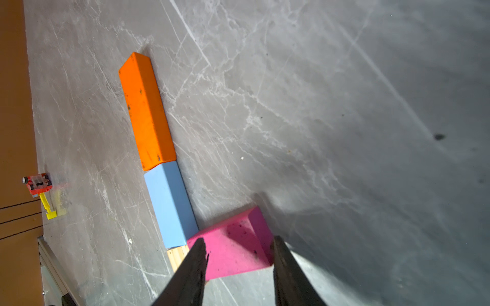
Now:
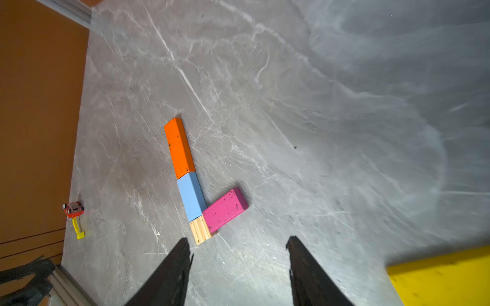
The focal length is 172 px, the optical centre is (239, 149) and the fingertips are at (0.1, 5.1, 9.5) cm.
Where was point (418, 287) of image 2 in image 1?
out of view
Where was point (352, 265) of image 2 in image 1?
out of view
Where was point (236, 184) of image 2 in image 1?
[254, 199]
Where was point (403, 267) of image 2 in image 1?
out of view
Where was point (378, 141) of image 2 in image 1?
out of view
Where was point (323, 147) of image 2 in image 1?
out of view
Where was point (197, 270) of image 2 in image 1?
out of view
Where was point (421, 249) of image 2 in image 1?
out of view
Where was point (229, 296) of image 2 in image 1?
out of view
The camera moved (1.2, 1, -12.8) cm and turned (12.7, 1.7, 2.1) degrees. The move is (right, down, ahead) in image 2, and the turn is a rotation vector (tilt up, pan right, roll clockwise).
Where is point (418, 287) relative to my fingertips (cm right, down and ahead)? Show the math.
Same point in image 1: out of view, so can't triangulate
Depth ~ 13.1 cm
Right of the camera ~ 13.7 cm
Down from the camera ~ 9.8 cm
From the fingertips = (right, down, depth) - fingertips = (13.7, 9.8, 13.1) - (0.1, 5.1, 9.5) = (13.6, 4.7, 3.6) cm
Between the fingers? no
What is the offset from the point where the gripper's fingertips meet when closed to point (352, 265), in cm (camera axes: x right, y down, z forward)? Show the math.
Same point in image 1: out of view, so can't triangulate
Depth ~ 16.3 cm
Right of the camera ~ 10.7 cm
Down from the camera ~ 10.3 cm
From the fingertips = (right, down, depth) - fingertips = (10.7, 10.3, 16.3) - (0.1, 5.1, 9.5) = (10.6, 5.2, 6.8) cm
Between the fingers? no
